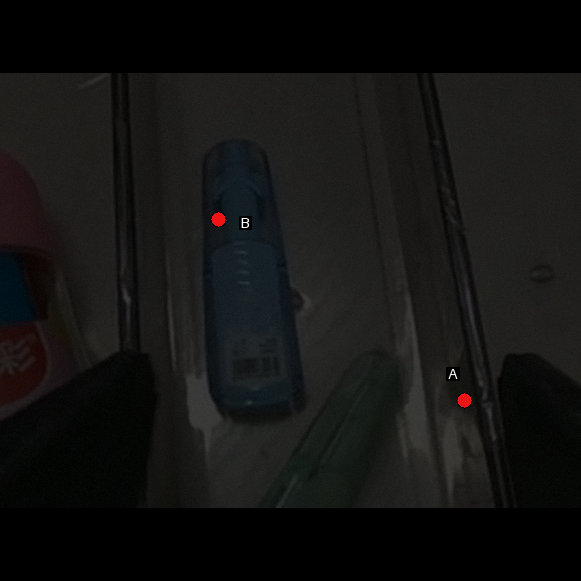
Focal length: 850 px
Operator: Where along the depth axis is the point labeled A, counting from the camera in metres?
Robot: 0.210
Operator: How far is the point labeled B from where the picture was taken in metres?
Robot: 0.257
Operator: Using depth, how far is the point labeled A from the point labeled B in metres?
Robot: 0.093
